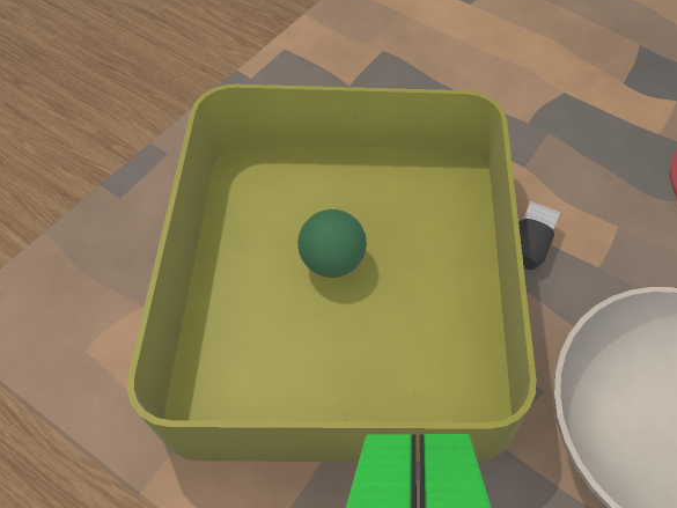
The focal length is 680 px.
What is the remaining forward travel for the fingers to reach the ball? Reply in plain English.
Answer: Along the tool axis, the ball sits beyond the tool tip by 0.254 metres.
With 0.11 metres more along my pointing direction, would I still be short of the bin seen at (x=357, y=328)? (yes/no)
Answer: Yes
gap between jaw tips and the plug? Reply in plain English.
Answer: The separation between the fingertips and the plug measures 0.301 metres.
